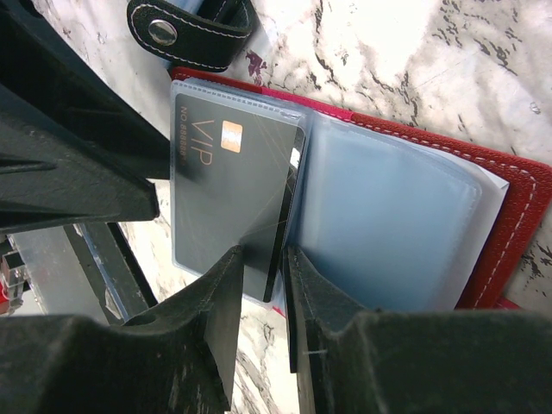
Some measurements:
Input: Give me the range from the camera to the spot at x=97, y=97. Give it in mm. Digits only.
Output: 135
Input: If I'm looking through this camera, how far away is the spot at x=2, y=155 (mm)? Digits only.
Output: 104
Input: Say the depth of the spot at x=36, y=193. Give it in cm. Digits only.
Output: 11.4
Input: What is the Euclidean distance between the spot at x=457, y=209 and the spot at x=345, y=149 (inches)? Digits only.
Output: 1.5
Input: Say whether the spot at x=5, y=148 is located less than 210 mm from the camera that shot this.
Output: yep
